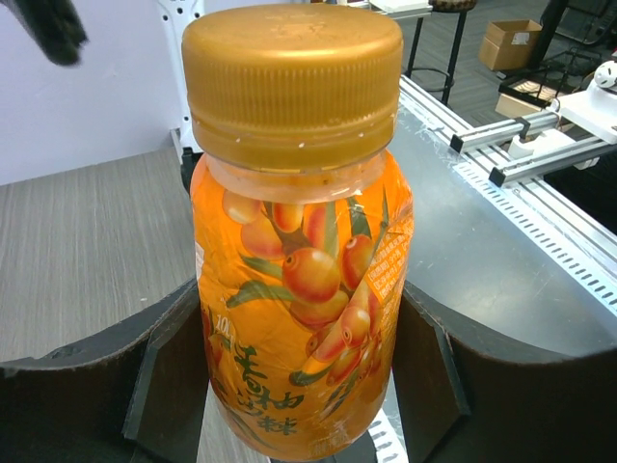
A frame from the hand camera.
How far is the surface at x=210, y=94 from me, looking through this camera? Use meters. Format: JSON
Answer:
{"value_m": 0.061}
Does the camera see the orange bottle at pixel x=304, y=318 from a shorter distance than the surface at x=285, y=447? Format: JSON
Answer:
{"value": true}
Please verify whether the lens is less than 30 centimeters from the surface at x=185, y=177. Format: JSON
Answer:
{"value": false}
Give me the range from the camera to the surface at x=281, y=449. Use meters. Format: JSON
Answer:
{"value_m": 0.107}
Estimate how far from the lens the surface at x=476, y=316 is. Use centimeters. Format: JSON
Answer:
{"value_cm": 48.9}
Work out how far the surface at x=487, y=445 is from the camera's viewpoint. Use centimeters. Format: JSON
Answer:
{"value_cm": 6.8}
